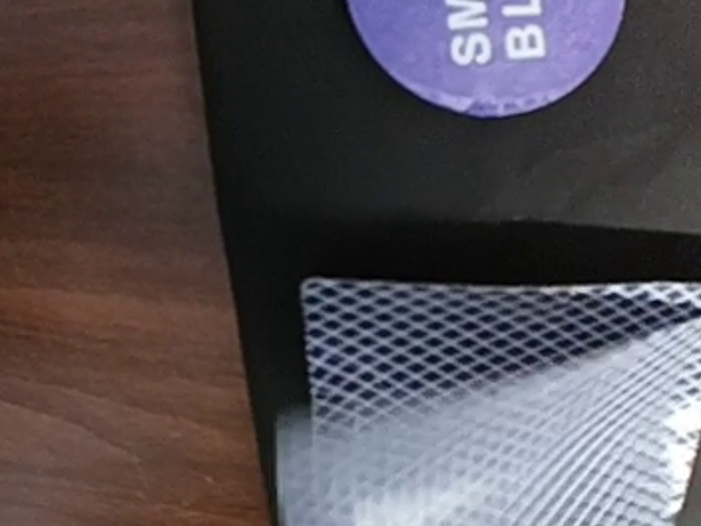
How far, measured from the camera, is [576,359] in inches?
4.59

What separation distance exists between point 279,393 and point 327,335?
0.026m

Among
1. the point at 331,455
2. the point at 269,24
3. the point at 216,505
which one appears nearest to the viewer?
the point at 269,24

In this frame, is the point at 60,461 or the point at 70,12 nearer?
the point at 70,12

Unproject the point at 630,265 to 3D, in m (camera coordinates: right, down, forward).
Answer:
(0.053, 0.000, 0.120)

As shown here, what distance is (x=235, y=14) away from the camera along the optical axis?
108 mm

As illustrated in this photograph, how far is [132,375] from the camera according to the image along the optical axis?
0.494ft

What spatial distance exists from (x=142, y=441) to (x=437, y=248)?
91 mm

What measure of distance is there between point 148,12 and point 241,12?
0.020 meters

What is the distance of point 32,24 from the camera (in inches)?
4.60

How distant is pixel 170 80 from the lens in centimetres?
12.0

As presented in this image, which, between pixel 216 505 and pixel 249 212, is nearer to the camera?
pixel 249 212

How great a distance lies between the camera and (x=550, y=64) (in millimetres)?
105

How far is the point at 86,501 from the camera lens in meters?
0.173

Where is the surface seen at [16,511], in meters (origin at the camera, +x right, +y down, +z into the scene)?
(-0.103, 0.076, 0.179)

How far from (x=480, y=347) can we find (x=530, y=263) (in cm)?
1.9

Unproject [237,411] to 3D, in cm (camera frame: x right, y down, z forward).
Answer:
(-2.6, 3.4, 15.2)

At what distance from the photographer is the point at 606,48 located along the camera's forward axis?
104 mm

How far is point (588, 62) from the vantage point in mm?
105

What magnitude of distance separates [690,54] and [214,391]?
12.2 centimetres

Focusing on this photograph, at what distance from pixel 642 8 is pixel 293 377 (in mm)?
97

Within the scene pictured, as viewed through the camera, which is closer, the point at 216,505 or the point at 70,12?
the point at 70,12

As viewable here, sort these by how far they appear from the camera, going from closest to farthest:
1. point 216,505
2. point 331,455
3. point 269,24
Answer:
point 269,24 < point 331,455 < point 216,505
